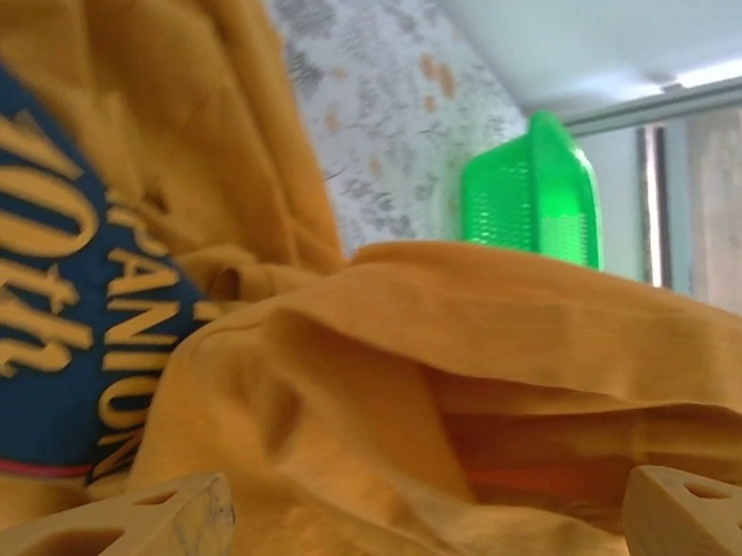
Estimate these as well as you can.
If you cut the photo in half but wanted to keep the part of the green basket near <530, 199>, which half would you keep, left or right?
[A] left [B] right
[B] right
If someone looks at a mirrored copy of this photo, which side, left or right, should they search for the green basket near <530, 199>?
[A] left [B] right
[A] left
